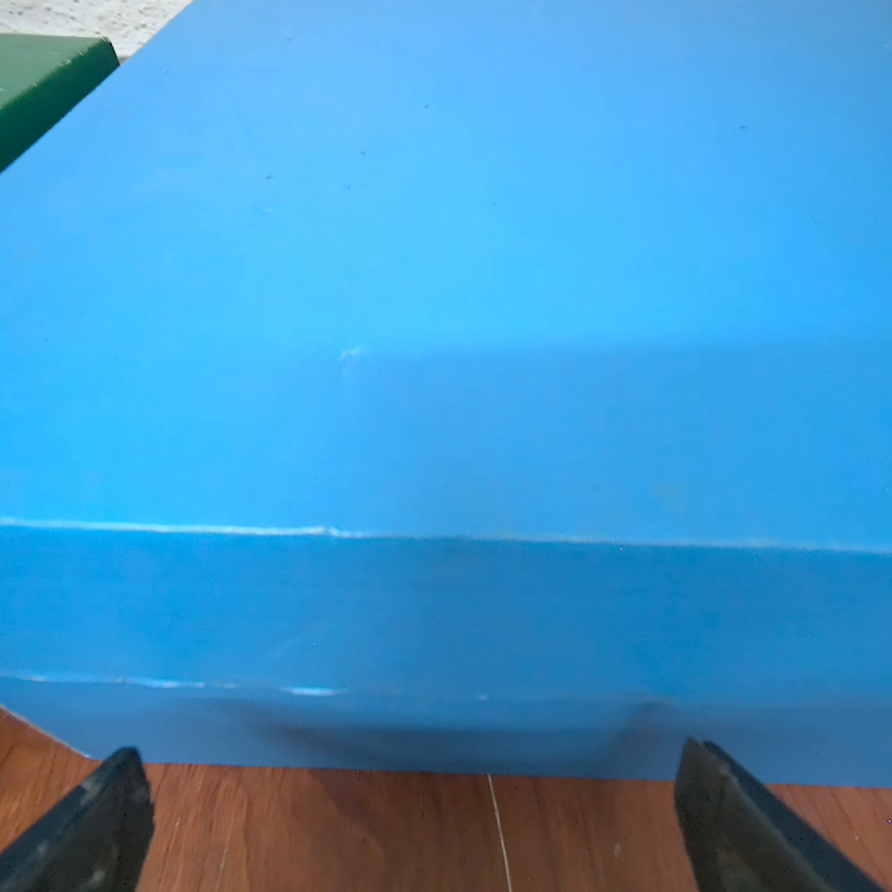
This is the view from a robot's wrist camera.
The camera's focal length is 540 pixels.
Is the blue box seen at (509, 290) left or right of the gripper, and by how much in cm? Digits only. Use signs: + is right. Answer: +1.3
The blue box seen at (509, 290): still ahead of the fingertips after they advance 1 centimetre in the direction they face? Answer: yes
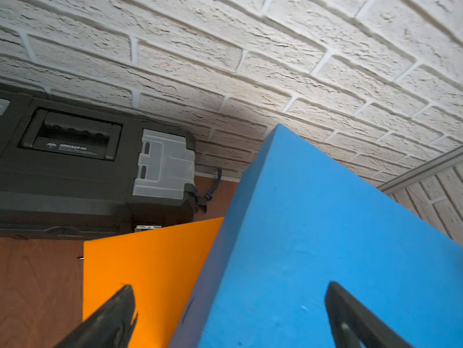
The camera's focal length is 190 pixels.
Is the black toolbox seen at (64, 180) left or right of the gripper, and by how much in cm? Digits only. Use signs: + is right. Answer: -25.3
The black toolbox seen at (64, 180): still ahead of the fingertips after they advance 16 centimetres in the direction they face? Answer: yes
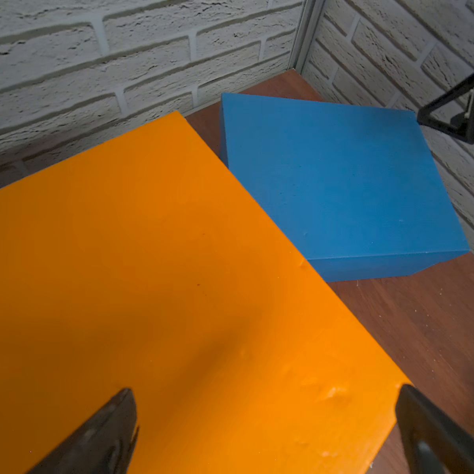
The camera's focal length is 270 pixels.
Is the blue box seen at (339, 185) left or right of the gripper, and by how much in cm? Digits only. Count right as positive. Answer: +9.5
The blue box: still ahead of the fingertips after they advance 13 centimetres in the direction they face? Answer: yes
